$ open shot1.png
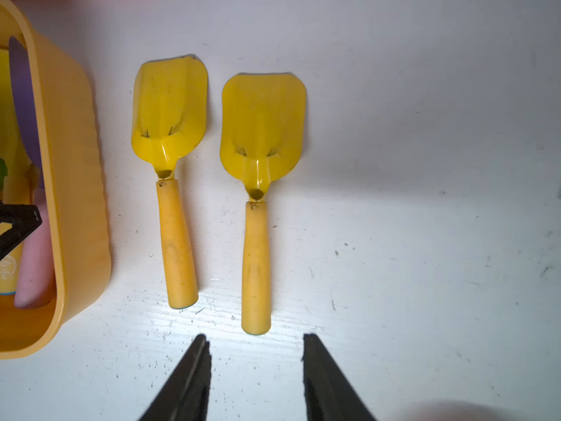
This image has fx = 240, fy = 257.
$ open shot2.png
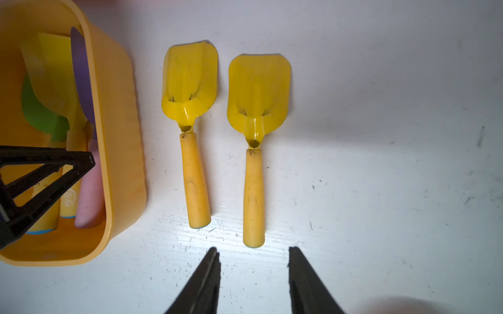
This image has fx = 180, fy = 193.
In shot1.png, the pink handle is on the left.
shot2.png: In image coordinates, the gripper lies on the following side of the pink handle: right.
